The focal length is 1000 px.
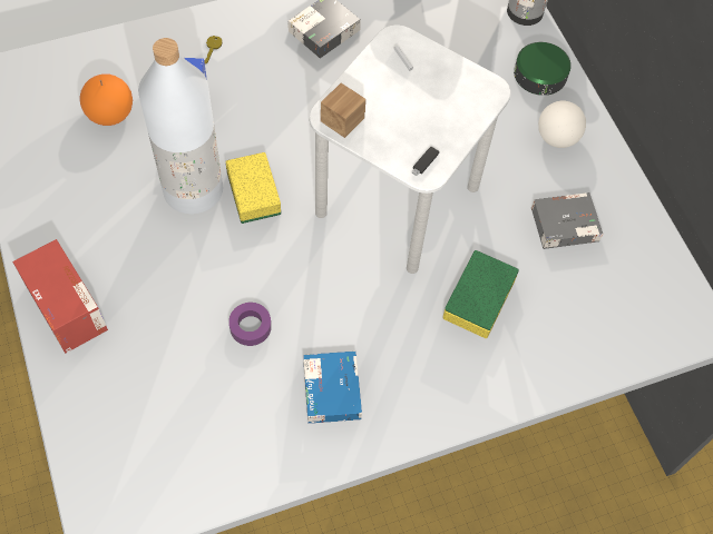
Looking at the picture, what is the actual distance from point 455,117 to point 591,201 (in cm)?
30.4

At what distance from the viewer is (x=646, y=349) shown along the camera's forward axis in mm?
1373

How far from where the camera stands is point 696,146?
1.589 m

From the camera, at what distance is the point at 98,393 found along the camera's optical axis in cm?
131.4

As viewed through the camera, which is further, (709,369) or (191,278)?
(709,369)

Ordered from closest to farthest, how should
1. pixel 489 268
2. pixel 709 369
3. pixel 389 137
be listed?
pixel 389 137, pixel 489 268, pixel 709 369

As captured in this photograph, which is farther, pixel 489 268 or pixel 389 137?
pixel 489 268

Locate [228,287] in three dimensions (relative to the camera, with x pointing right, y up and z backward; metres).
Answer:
(-0.178, -0.029, -1.395)

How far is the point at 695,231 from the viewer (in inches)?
65.60

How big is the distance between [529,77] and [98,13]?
0.899 metres

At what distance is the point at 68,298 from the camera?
1.296m

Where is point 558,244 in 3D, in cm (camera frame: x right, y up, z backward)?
(29.0, 3.3, -143.6)

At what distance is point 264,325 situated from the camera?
4.425 feet

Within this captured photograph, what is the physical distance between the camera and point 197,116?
1.265 meters

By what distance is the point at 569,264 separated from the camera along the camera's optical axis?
1433 mm

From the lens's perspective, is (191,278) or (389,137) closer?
(389,137)

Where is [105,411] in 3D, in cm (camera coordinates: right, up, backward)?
(-32.7, -18.8, -130.3)

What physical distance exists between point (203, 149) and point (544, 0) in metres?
0.632

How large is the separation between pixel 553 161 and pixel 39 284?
0.764 m

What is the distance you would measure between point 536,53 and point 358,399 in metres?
0.640

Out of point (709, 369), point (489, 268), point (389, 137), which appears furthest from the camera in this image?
point (709, 369)

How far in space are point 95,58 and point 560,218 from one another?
765mm

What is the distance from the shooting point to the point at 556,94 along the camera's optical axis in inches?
62.12
